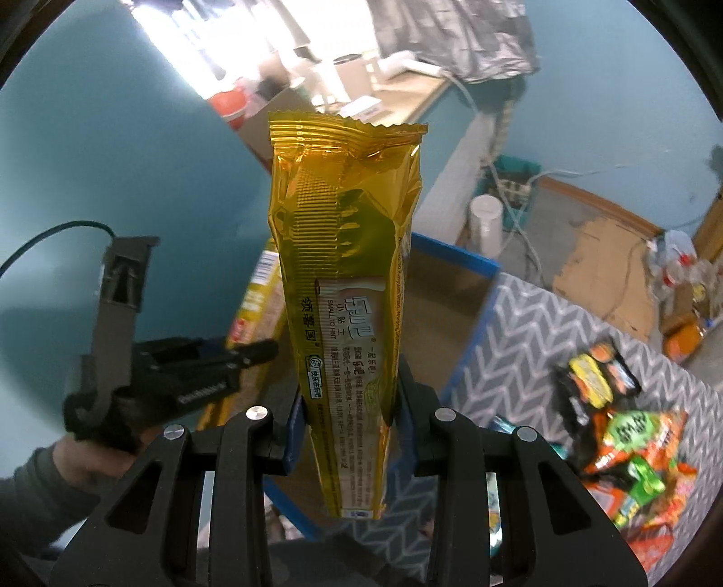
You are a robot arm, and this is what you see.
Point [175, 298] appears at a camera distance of 343mm.
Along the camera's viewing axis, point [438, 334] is 323mm out.
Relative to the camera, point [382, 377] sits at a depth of 85mm.
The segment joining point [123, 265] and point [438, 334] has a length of 317mm.
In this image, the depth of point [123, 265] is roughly 108mm.
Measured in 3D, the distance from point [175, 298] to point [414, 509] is 413mm.
